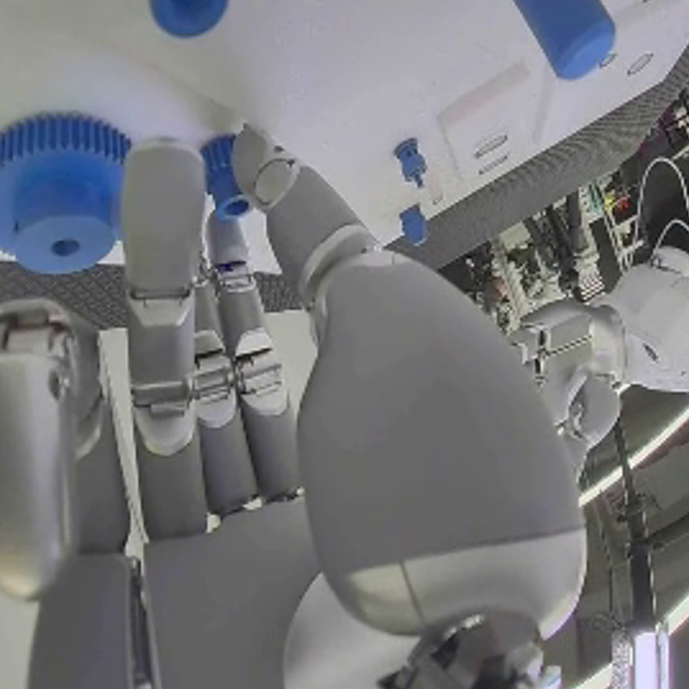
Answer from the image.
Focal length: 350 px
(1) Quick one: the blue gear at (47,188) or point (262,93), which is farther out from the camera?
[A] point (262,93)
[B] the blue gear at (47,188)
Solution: A
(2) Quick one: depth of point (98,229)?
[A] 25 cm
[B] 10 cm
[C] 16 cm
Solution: B
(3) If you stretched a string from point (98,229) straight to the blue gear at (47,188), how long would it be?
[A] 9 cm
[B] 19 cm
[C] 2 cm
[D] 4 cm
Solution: C
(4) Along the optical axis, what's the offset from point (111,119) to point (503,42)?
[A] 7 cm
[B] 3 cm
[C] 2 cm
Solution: B
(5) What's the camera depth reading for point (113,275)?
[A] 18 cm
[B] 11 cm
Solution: A
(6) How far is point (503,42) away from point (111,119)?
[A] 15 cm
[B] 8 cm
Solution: A
